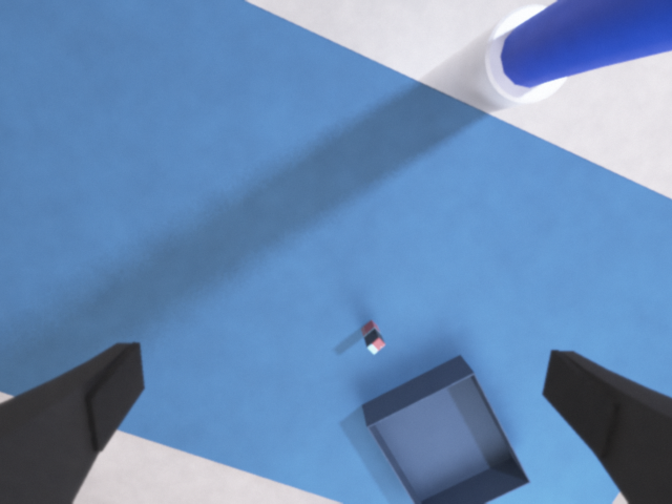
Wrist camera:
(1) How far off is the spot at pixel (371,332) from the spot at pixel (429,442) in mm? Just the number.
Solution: 185
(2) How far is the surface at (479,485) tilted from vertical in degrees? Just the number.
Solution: 0
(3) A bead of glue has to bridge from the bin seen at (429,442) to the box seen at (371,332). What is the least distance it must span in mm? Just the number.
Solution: 79
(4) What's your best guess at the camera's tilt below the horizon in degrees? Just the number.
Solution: 77
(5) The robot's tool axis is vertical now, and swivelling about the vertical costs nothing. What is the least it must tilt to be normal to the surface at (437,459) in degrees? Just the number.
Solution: 0
